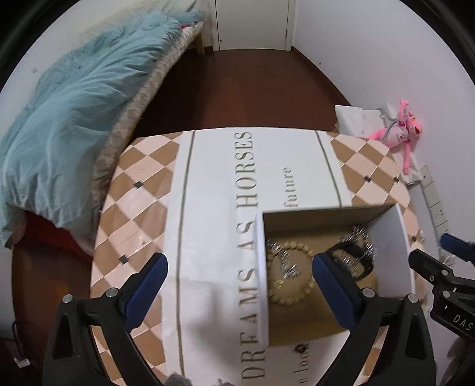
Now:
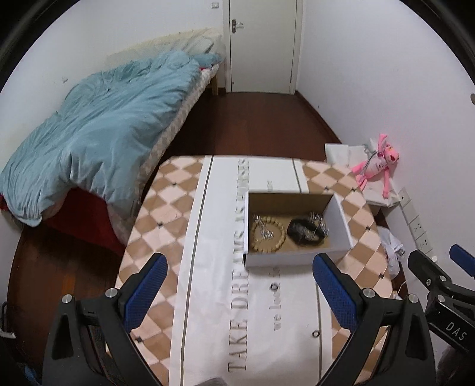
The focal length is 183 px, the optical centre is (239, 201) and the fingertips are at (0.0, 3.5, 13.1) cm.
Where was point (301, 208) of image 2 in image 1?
[339, 222]
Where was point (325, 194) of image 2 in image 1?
[380, 203]
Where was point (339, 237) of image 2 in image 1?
[392, 265]
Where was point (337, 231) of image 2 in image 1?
[390, 255]
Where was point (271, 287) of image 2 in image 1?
[296, 348]
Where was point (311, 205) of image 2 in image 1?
[358, 217]
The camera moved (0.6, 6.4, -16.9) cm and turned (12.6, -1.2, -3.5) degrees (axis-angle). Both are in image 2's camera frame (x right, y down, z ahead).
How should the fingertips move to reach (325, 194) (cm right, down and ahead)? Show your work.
In image 1: (380, 203)
Lens distortion: too large to triangulate
Depth by eye ≈ 32.4 cm
Right of the camera ≈ 16.7 cm
Down from the camera ≈ -1.5 cm
Offset = (right, down, depth) - fingertips = (16.7, -1.5, 32.4) - (0.0, 3.5, 13.1) = (16.7, -5.0, 19.3) cm
Would closing now pinch that exact spot? no
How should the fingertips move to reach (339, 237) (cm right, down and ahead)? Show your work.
In image 1: (392, 265)
Lens distortion: too large to triangulate
Depth by eye ≈ 29.5 cm
Right of the camera ≈ 18.4 cm
Down from the camera ≈ 6.4 cm
Offset = (right, down, depth) - fingertips = (18.4, 6.4, 29.5) - (0.0, 3.5, 13.1) = (18.4, 2.9, 16.4) cm
Would closing now pinch that exact spot? no
